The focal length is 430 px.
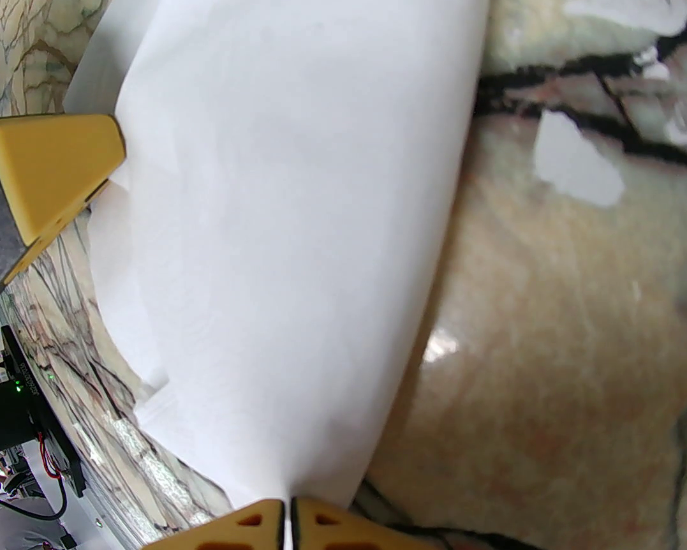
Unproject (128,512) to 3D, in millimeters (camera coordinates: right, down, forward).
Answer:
(-130, 151, 212)

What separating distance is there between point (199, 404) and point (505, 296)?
0.083 meters

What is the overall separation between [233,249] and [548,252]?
0.062m

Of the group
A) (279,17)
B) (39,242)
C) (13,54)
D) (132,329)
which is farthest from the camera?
(13,54)

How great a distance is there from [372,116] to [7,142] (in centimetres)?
9.0

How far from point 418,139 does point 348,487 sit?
7.1cm

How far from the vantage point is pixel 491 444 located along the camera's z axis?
2.67 inches

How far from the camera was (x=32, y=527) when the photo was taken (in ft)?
5.513

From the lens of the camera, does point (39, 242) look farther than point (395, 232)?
Yes

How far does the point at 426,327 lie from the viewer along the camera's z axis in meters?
0.071

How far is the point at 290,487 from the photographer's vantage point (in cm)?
9.0

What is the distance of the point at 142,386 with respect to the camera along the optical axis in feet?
0.457

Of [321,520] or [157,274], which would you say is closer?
[321,520]

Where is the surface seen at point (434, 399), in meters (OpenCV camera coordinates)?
(0.017, 0.022, 0.073)

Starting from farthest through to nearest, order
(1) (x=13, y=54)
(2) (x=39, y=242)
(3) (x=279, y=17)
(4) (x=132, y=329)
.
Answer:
(1) (x=13, y=54) > (4) (x=132, y=329) > (2) (x=39, y=242) > (3) (x=279, y=17)

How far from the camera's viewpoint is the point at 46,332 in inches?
8.93

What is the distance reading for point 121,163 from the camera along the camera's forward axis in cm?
10.7

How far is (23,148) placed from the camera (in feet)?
0.268

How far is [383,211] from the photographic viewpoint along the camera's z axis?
0.066 metres

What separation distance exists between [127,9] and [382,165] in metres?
0.105

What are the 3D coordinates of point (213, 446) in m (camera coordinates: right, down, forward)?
(-0.034, 0.047, 0.107)

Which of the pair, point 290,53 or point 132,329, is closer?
point 290,53

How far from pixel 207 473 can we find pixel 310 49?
0.388 ft
